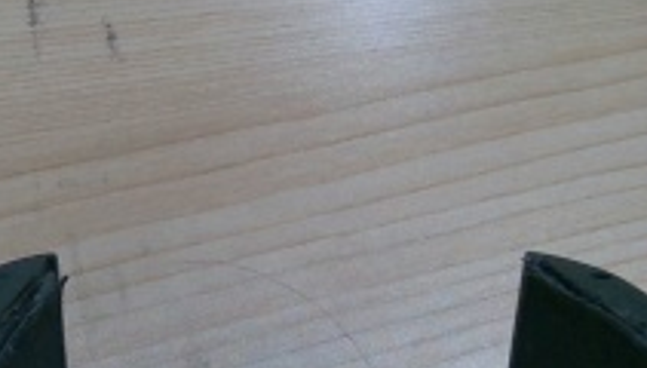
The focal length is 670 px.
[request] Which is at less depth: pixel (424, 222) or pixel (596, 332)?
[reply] pixel (596, 332)
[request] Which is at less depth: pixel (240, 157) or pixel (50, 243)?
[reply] pixel (50, 243)
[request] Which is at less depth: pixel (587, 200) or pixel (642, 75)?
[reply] pixel (587, 200)
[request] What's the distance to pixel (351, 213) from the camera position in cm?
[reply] 16.8
